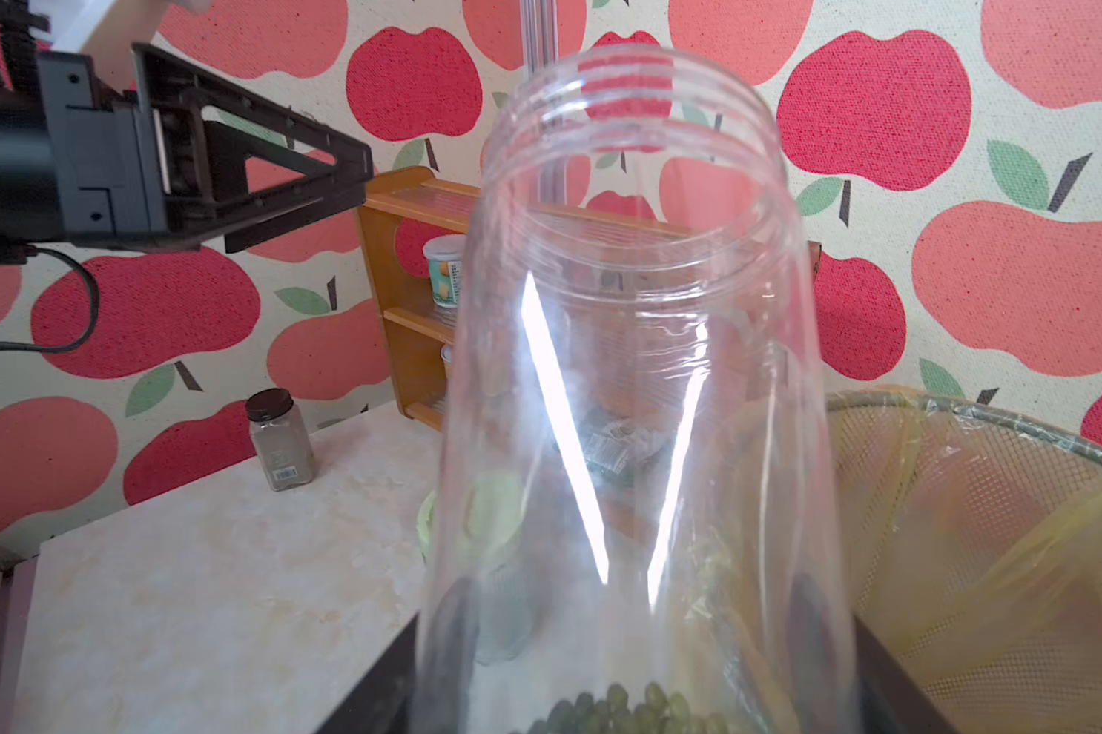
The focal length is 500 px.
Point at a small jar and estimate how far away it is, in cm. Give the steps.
Pixel: (274, 417)
Edges: (264, 390), (295, 485)
Apparent size = √((295 - 264)² + (485 - 390)²) = 100 px
Physical size ≈ 11.2 cm
Distance = focal length · physical size / apparent size = 500 · 11.2 / 100 = 56.0 cm
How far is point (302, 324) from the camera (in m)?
0.676
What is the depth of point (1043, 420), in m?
0.464
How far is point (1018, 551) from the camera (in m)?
0.283
